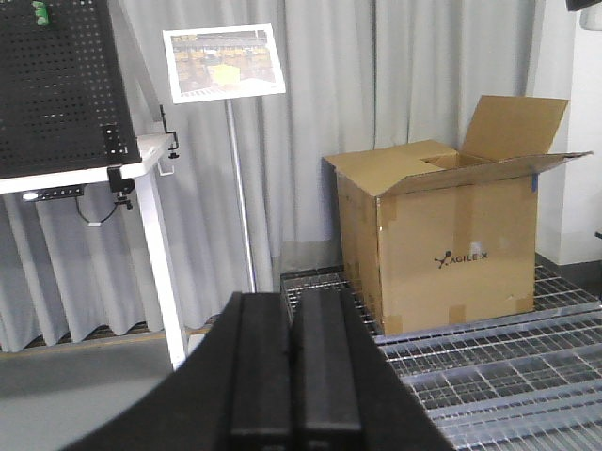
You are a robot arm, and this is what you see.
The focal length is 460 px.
8 feet: is the open cardboard box seen at (443, 235) farther than that from the camera? (Y/N)
N
Can you tell how far the surface at (186, 63) is from the camera? Report lengths in feet.
About 4.1 feet
Distance of the surface at (177, 205) from the lens? Report lengths in feet.
About 6.0 feet
